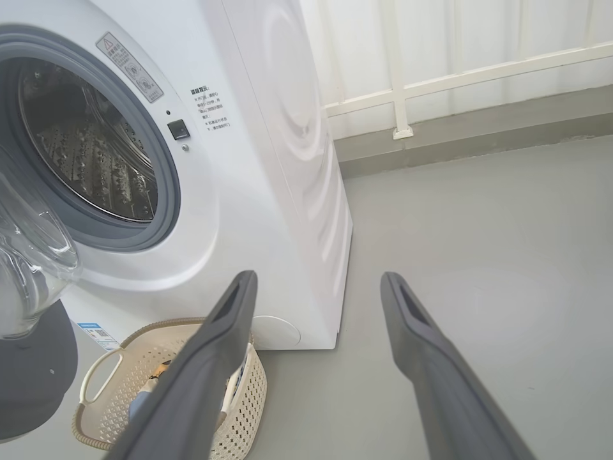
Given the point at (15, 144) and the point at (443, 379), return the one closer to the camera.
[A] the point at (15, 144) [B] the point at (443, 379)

[B] the point at (443, 379)

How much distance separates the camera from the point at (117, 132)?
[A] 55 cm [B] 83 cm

[B] 83 cm

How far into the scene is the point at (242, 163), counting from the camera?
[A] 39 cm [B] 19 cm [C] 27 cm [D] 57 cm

[A] 39 cm

